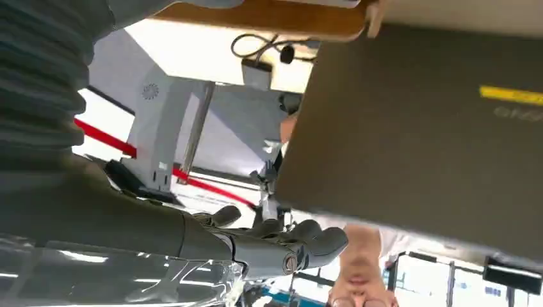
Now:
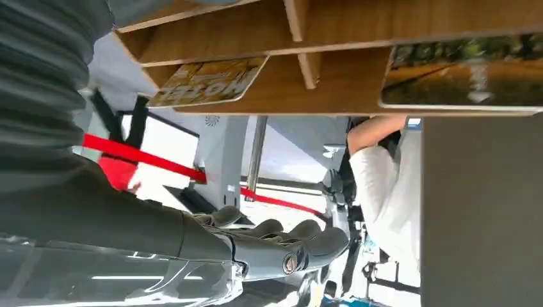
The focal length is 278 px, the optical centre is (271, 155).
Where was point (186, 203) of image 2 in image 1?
[111, 175]
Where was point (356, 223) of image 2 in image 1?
[286, 214]
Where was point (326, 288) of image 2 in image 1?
hidden
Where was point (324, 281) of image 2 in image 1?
hidden
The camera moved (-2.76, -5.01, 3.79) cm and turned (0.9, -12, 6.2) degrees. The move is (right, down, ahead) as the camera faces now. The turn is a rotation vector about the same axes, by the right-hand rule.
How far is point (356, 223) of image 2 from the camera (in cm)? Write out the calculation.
Same point in image 1: (286, 214)
Lens distortion: small
With the camera's turn undone = (286, 214) rotated by (-0.9, 12, -6.2) degrees = (353, 216)
Disparity in y = 216 − 223 = -7 px, too small to triangulate
Depth by eye ≈ 193.7 cm
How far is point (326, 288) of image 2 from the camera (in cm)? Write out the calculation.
Same point in image 1: hidden, so can't triangulate
Depth by eye ≈ 175.7 cm
